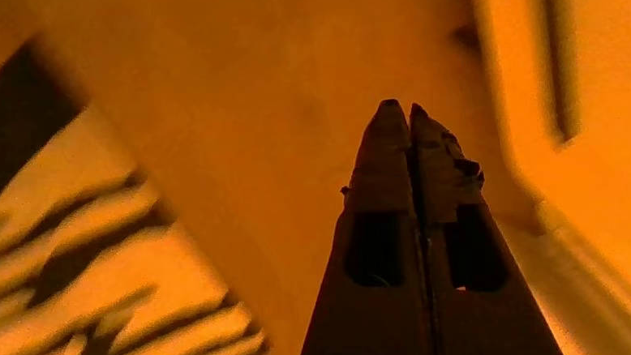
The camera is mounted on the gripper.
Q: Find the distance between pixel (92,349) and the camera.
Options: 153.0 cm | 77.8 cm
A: 77.8 cm
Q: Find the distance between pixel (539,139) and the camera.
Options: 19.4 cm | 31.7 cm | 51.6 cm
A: 51.6 cm
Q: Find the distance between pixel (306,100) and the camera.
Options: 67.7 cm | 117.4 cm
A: 67.7 cm
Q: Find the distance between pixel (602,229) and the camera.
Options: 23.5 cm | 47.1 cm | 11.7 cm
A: 47.1 cm
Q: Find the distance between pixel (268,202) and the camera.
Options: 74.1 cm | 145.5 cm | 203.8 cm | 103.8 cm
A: 74.1 cm
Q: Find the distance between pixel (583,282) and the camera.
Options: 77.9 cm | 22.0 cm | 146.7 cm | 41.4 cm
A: 77.9 cm
